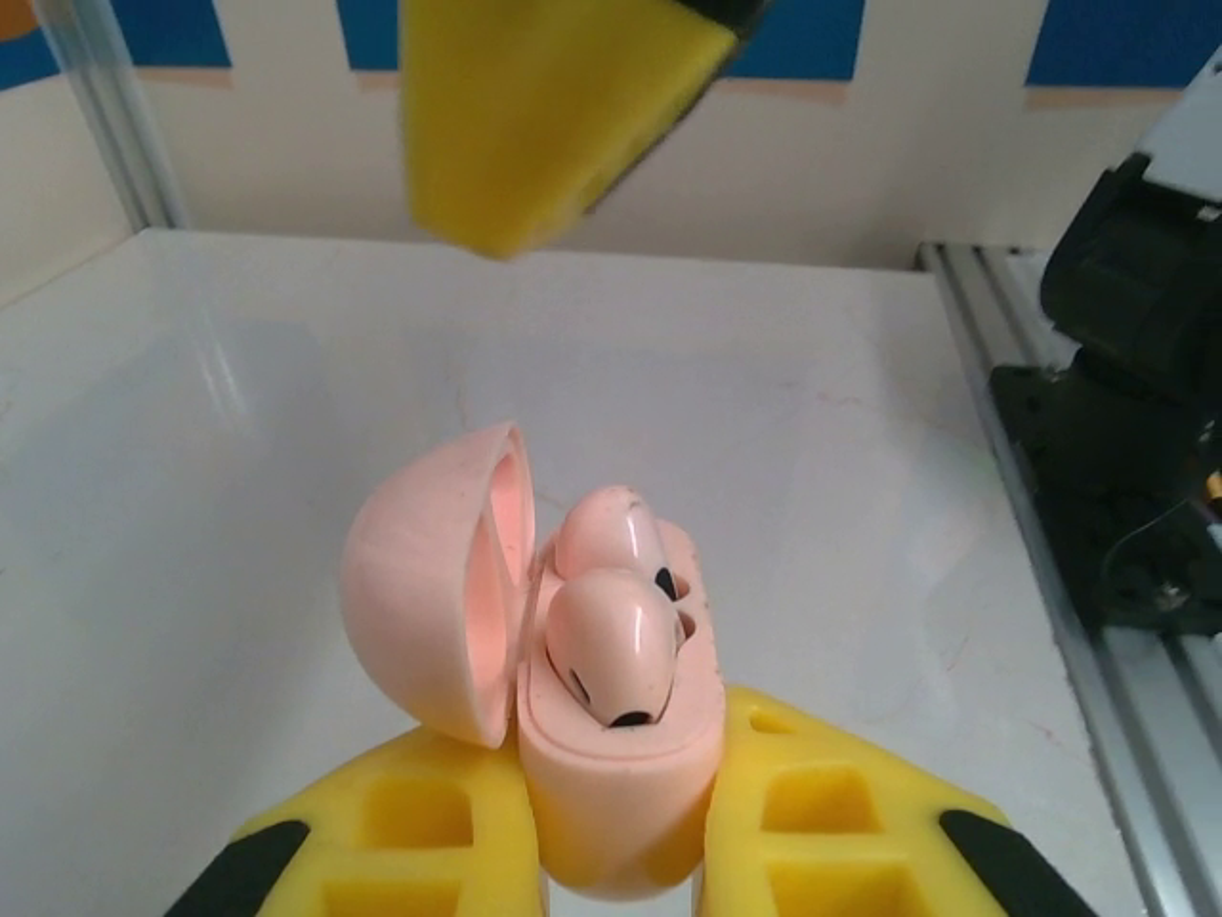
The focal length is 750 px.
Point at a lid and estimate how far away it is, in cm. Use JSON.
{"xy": [428, 574], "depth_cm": 6.8}
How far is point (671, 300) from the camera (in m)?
0.560
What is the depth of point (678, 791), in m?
0.067
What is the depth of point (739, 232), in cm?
66.0
